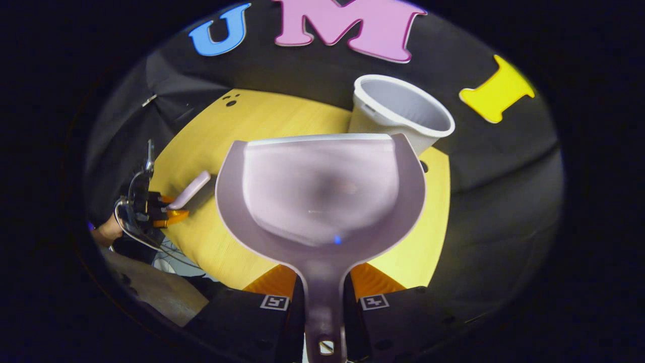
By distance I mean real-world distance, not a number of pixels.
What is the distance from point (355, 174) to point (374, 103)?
176mm

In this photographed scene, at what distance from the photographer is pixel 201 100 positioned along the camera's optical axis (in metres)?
0.511

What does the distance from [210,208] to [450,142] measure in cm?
76.3

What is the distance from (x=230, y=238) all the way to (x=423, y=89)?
656 mm

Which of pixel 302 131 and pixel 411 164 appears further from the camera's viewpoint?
pixel 302 131

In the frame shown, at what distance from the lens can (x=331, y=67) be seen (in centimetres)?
34.0

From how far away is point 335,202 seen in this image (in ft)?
0.537

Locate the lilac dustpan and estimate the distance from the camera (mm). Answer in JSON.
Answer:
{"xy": [322, 191], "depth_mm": 167}

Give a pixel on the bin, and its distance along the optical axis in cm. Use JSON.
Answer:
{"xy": [403, 113], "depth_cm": 37.6}

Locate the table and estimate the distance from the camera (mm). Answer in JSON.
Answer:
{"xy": [252, 121], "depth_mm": 495}

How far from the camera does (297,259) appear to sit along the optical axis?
0.120m

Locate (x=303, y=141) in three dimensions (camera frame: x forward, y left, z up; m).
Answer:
(0.169, 0.022, 0.054)

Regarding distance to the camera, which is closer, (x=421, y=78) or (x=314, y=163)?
(x=314, y=163)

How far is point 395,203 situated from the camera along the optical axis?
6.11 inches

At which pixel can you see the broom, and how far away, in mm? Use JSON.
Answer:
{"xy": [189, 190], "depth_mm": 271}

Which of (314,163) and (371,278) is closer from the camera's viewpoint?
(371,278)

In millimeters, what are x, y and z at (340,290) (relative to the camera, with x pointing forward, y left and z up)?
(86, -11, -79)

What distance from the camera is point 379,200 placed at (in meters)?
0.161

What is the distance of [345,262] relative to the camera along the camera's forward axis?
0.373 feet

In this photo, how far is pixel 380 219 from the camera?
0.154 meters

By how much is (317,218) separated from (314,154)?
2.98 inches
